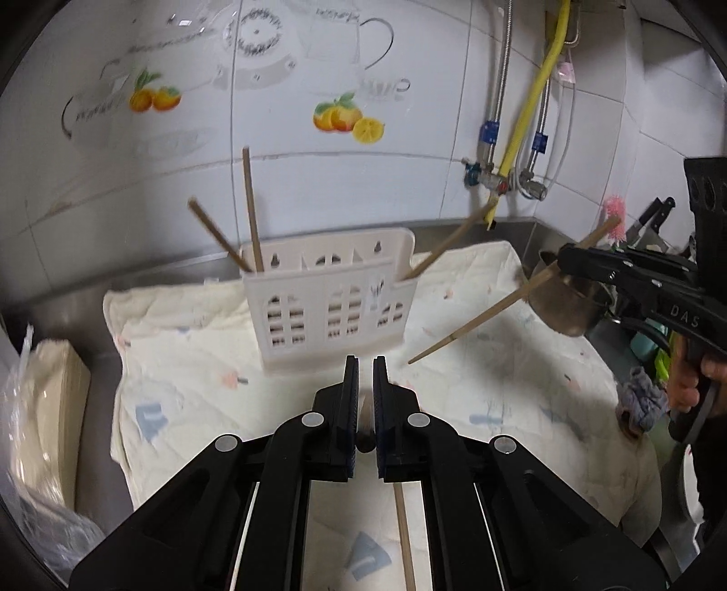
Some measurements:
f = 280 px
From the viewpoint of this photo, the surface at (243, 97) is 9.2 inches away.
Weighing the surface at (312, 67) against the surface at (556, 236) for camera distance, the nearer is the surface at (312, 67).
In camera coordinates, the surface at (205, 171) has a depth of 10.5 inches.
